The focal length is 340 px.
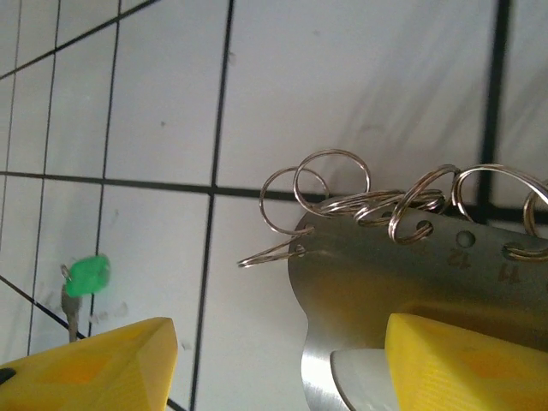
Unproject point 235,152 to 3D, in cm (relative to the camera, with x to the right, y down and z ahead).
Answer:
(-1.6, -2.3, 13.8)

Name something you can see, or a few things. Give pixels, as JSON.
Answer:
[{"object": "keyring", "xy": [402, 274]}]

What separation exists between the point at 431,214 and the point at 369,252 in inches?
0.77

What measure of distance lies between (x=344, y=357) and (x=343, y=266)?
27 mm

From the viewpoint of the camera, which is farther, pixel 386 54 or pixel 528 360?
pixel 386 54

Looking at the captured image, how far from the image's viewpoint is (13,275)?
302 millimetres

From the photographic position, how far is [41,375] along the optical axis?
0.06 meters

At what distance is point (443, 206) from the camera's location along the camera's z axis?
0.09 m

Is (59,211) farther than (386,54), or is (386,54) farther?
(59,211)

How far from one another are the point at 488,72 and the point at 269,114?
7.1 centimetres

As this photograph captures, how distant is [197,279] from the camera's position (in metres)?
0.15

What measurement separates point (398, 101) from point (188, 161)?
0.10m

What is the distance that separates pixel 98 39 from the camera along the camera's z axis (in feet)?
0.72

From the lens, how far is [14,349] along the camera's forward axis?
0.29m

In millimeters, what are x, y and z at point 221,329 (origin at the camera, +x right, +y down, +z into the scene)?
(-21, 49, 138)

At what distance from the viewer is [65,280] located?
0.23m

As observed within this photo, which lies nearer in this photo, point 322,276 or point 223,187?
point 322,276

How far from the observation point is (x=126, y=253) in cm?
18.6
